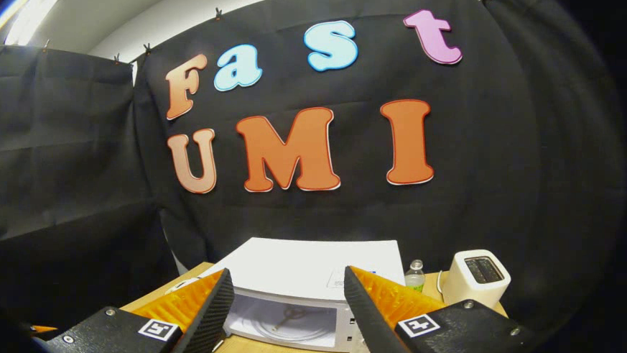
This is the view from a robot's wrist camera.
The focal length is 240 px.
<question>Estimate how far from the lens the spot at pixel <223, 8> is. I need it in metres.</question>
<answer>Estimated at 0.790 metres.</answer>
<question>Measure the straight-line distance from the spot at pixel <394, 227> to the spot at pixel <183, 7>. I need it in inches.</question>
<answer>About 63.5 inches.</answer>
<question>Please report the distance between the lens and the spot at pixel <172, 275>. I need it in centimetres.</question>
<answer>About 106.3 centimetres.</answer>
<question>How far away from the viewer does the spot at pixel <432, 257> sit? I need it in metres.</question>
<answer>It's roughly 0.735 metres from the lens.</answer>
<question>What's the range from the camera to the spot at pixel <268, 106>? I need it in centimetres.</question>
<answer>The depth is 78.1 centimetres.</answer>
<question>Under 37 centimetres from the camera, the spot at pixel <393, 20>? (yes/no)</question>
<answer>no</answer>
